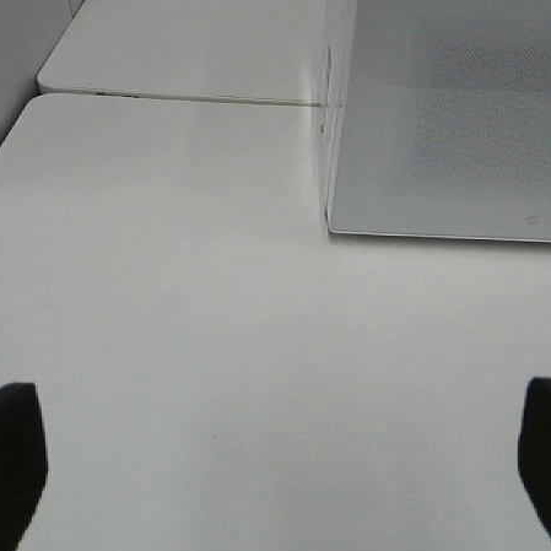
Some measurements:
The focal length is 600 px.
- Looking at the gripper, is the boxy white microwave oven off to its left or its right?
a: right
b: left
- a: right
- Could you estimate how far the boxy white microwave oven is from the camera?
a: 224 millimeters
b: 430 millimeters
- b: 430 millimeters
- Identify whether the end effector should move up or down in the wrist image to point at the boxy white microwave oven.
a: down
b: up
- b: up
